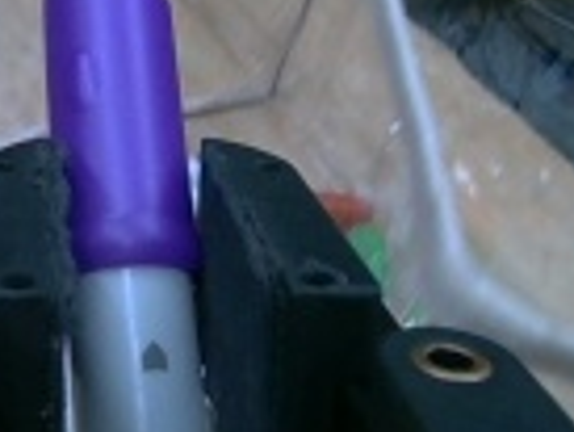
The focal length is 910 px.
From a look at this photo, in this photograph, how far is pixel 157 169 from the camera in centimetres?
10.9

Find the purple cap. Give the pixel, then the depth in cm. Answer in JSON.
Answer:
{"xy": [119, 90], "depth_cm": 11.7}

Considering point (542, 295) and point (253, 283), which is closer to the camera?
point (253, 283)

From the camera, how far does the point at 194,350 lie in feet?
0.32

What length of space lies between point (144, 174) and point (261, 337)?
33 mm

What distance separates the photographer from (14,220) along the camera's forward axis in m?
0.09

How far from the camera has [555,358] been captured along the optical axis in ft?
0.46

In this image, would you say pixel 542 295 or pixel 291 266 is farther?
pixel 542 295

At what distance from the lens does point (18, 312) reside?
0.07 m

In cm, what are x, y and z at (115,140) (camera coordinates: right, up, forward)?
(-2.1, 0.9, 11.0)

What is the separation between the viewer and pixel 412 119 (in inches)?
6.88

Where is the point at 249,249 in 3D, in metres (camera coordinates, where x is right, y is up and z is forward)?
(-0.004, -0.003, 0.086)

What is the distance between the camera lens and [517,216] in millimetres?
500

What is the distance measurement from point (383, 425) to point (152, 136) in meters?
0.05

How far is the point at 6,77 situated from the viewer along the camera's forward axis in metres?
0.43

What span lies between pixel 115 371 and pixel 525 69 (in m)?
0.51

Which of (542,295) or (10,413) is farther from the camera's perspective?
(542,295)

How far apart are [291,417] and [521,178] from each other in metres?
0.46
